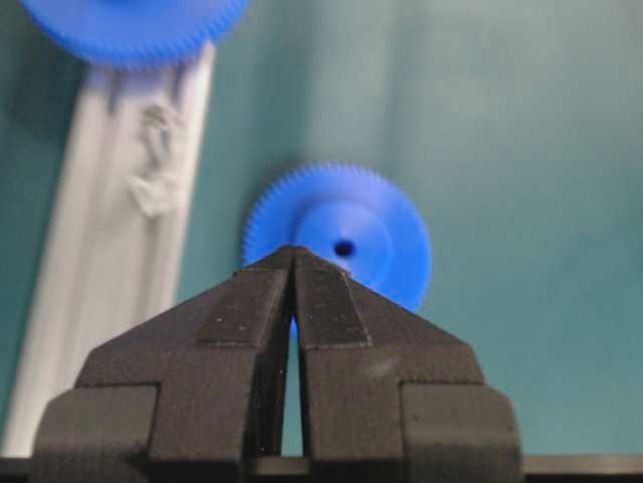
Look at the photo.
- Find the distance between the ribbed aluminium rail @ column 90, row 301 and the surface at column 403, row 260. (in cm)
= 16.6
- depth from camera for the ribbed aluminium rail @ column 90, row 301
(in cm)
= 33.5
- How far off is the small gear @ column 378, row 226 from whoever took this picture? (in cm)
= 34.3
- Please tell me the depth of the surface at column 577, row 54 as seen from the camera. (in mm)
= 378
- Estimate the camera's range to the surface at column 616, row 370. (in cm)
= 36.3
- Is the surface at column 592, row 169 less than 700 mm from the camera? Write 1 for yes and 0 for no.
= 1
